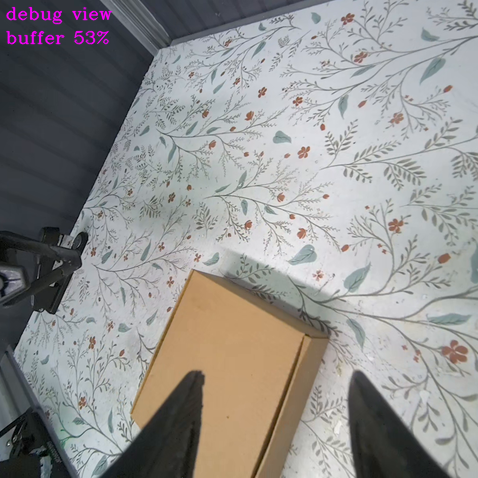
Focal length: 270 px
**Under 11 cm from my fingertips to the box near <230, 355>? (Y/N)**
N

